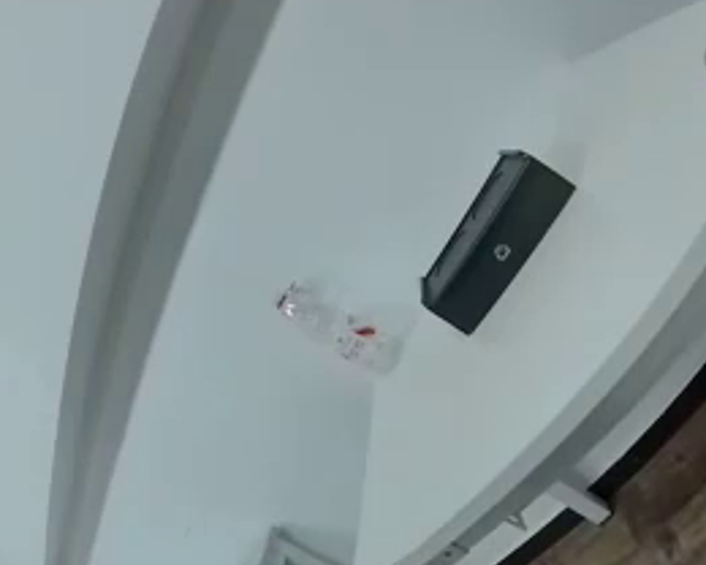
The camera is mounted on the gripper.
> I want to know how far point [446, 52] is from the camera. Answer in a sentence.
It's 786 millimeters away.
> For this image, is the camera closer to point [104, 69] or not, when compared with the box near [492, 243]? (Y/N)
N
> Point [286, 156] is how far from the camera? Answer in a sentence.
Its depth is about 848 millimeters.
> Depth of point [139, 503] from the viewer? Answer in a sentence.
I'd say 1115 millimeters.
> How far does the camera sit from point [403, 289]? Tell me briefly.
899 millimeters from the camera.
